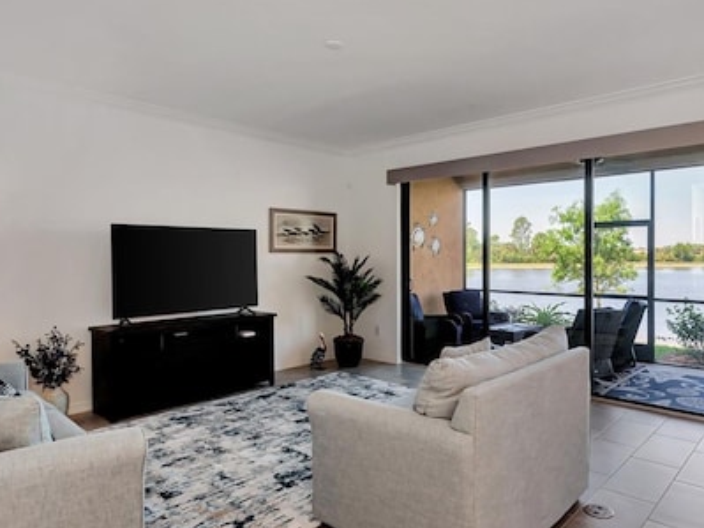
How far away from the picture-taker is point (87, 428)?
4.19 m

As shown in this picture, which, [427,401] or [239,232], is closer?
[427,401]

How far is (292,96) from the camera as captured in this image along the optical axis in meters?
4.44

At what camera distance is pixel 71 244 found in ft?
14.9

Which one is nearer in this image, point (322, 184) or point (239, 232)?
point (239, 232)

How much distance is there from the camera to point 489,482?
194 centimetres

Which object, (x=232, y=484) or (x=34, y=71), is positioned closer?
(x=232, y=484)

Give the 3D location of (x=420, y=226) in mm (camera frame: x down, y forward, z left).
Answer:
(-467, 6215, -881)

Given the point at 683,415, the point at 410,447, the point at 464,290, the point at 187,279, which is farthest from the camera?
the point at 464,290

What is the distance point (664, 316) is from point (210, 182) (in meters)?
4.61

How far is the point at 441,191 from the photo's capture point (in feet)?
19.9

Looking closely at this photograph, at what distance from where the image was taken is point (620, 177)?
14.4 ft

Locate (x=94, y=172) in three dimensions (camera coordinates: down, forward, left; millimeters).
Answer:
(-815, 4639, 2248)

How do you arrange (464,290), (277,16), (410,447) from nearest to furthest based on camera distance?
(410,447), (277,16), (464,290)

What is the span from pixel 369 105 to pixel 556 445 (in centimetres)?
338

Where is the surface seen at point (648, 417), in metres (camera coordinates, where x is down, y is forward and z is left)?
(1.27, 3.97, -2.46)

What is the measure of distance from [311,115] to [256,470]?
3.30 meters

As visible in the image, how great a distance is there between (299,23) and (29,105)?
259 cm

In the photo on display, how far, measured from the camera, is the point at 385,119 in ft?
16.8

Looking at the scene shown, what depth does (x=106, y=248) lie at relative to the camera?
4720mm

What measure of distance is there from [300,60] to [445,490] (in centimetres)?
298

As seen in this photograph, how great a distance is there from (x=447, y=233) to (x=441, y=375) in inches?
161

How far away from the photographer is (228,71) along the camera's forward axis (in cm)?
388
